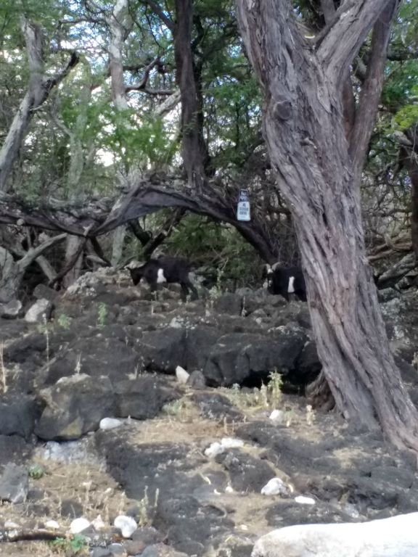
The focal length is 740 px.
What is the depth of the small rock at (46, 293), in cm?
998.4
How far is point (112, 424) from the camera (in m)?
6.270
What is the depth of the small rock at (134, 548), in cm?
439.8
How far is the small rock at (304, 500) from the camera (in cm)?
485.9
